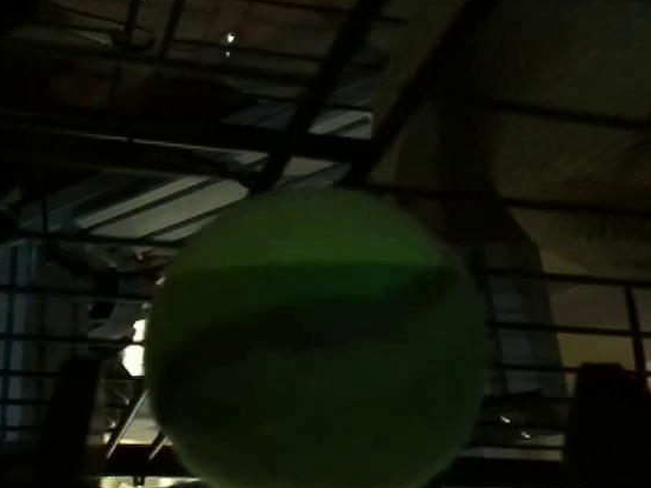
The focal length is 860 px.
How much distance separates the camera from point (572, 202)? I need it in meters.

0.337 m.

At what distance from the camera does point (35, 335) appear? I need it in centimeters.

65.5 cm.

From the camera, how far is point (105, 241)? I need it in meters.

0.673 m.

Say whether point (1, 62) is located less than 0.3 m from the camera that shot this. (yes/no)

No.

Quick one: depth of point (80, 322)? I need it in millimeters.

730 mm.

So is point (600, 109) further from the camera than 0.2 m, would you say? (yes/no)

Yes.

